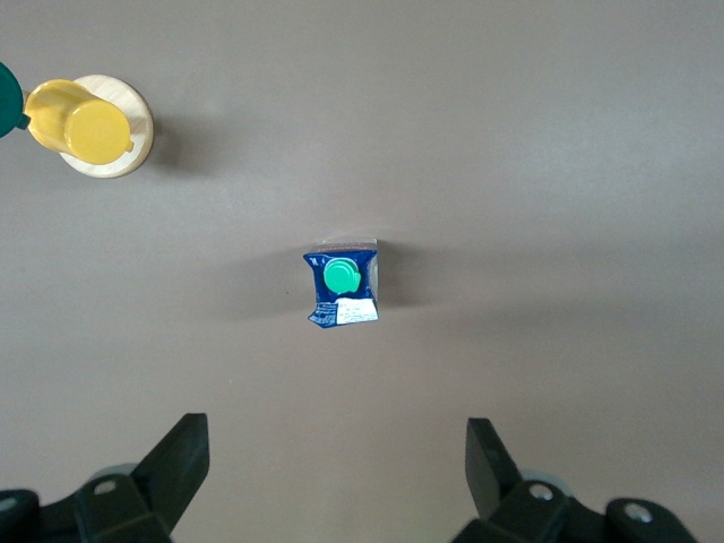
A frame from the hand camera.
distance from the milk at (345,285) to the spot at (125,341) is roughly 40 cm
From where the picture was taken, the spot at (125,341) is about 62 cm away.
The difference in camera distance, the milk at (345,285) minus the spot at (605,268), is -20 cm.
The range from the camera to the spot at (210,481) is 65 cm.
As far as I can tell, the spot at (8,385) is 63 cm from the camera.
